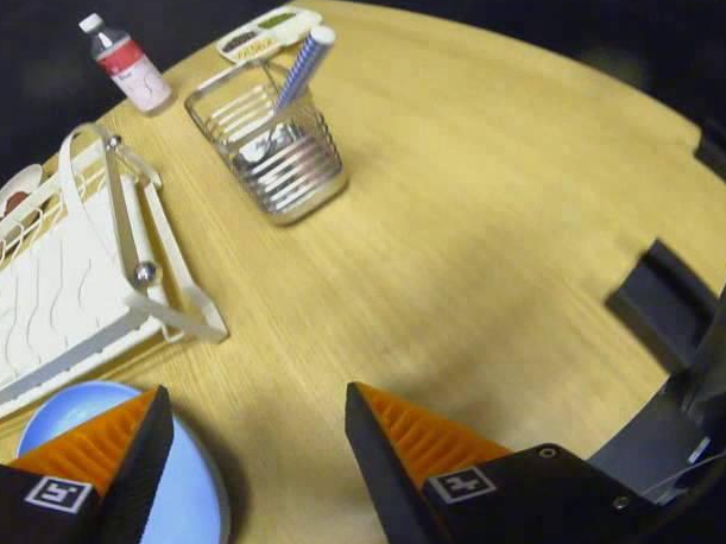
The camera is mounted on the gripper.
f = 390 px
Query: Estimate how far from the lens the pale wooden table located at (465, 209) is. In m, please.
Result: 0.227 m.
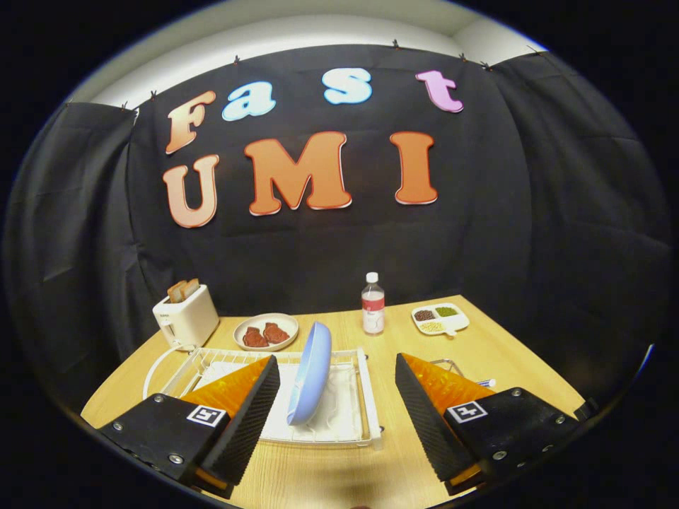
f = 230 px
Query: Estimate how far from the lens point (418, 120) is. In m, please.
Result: 0.627 m.
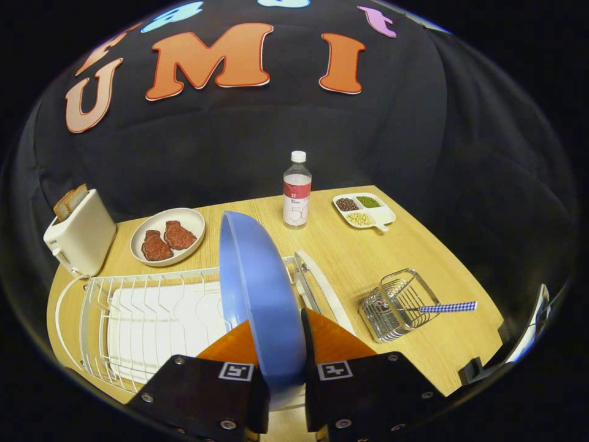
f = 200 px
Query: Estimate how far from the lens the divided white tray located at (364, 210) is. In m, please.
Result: 0.487 m.
